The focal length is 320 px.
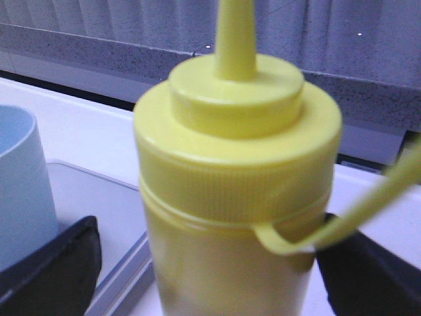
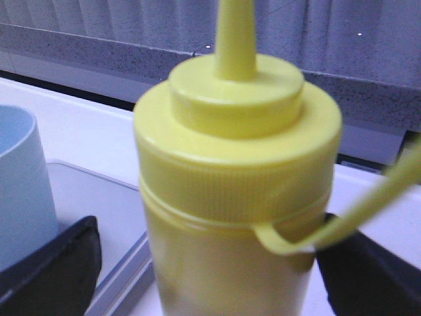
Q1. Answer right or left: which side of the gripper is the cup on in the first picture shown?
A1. left

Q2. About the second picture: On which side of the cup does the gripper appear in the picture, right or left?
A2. right

